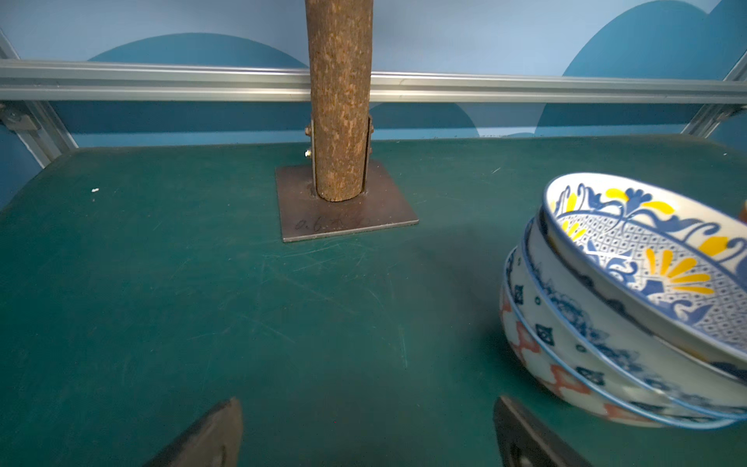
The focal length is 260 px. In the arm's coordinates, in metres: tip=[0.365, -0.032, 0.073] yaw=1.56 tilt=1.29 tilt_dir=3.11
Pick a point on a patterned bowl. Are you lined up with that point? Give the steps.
Patterned bowl: pixel (657, 251)
Spot straight below the gripper: (362, 447)
Offset right in the image ≈ 0.162 m
Offset up in the image ≈ 0.072 m
Image right, in the arm's axes = (cos(yaw), sin(yaw)) = (cos(1.56), sin(1.56)) = (0.011, 1.000)
Image up, in the arm's axes = (-sin(yaw), cos(yaw)) = (-1.000, 0.011)
Move = offset right × image right + offset up × image up = 0.162 × (0.011, 1.000) + 0.072 × (-1.000, 0.011) = (-0.070, 0.163) m
Goal = tip + move = (0.365, -0.032) + (-0.070, 0.163) = (0.295, 0.131) m
Distance to move = √((-0.070)² + 0.163²) = 0.177 m
Lined up (within 0.02 m)? 0.177 ≥ 0.02, so no
